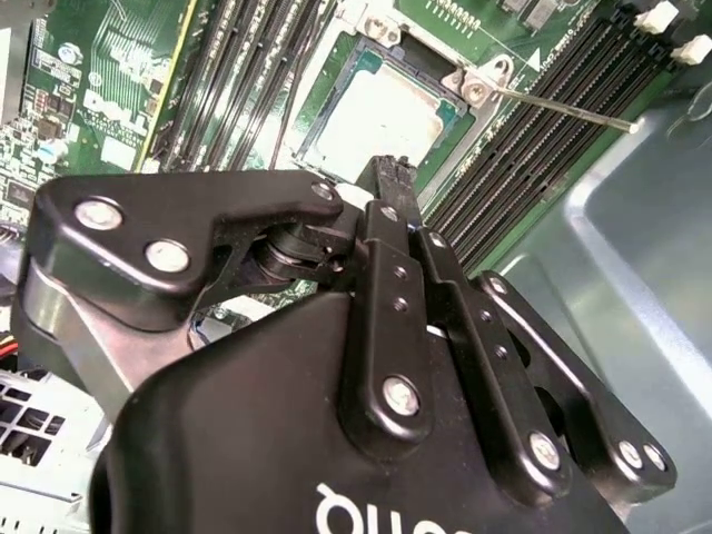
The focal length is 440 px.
- how far behind the surface at (116, 221), depth-wise, is the surface at (585, 305)?
- 9.9cm.
- Report the depth value at the surface at (335, 177).
- 19.5cm.
- Say the depth of the surface at (405, 92).
- 17.3cm.
- Next: the surface at (593, 21) or the surface at (135, 355), which is closer to the camera?
- The surface at (135, 355).
- Give an estimate of the distance between the surface at (405, 92) and the surface at (593, 21).
- 7.4cm.
